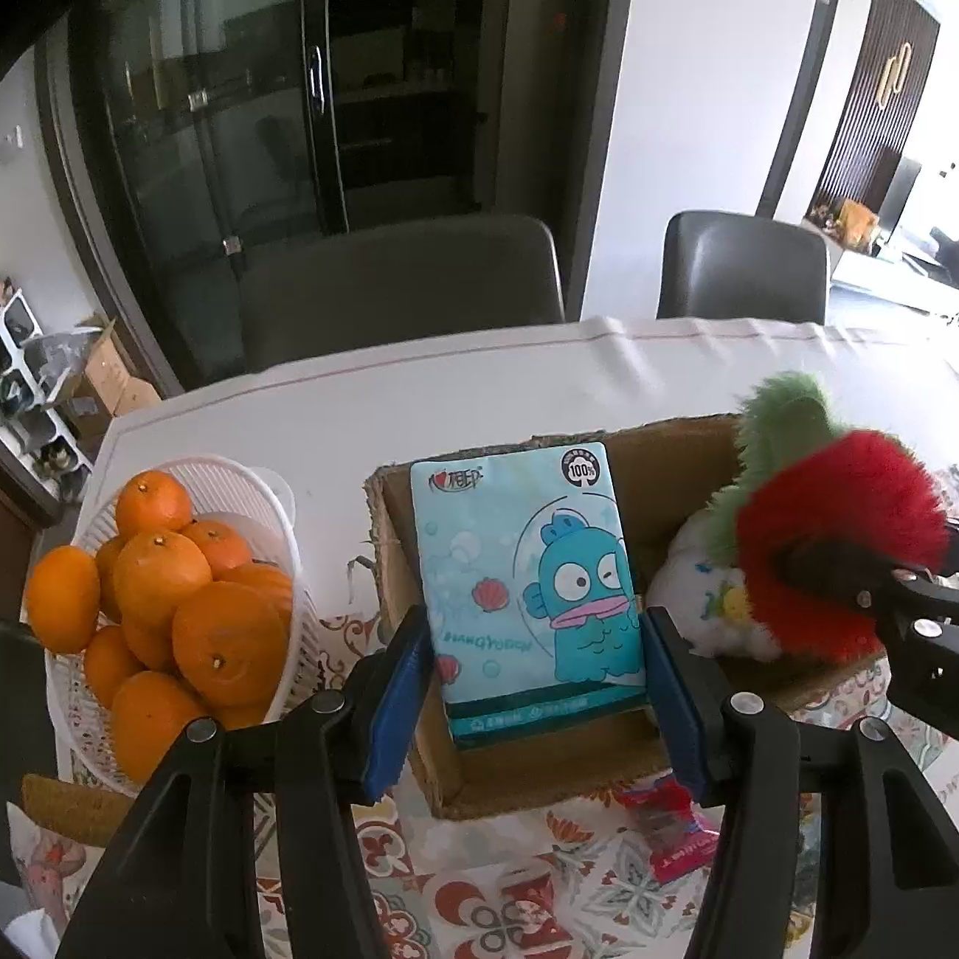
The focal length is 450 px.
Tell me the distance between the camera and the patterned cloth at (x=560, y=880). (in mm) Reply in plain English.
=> The camera sees the patterned cloth at (x=560, y=880) at a depth of 218 mm.
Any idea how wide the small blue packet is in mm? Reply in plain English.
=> The width of the small blue packet is 49 mm.
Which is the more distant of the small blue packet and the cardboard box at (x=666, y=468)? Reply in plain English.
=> Between the cardboard box at (x=666, y=468) and the small blue packet, the one that lies farther from the camera is the cardboard box.
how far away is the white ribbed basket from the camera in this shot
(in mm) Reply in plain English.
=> The distance between the lens and the white ribbed basket is 289 mm.
